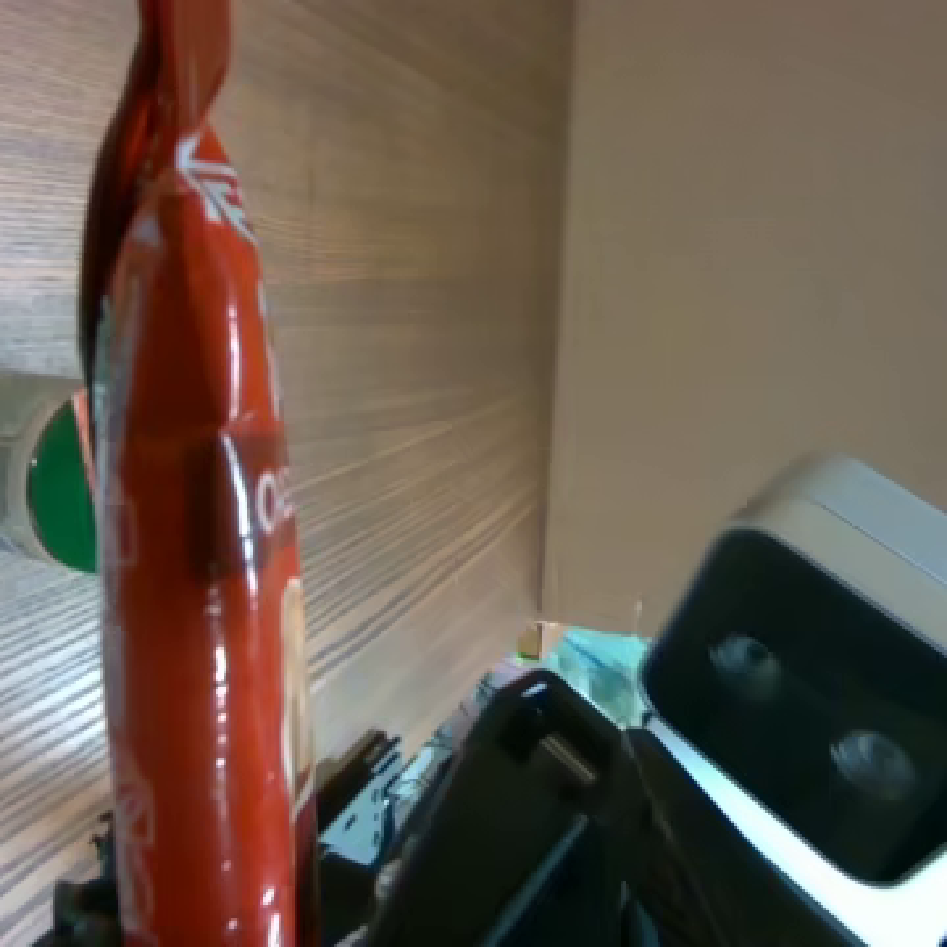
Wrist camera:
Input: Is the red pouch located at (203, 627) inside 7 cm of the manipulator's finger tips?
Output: Yes.
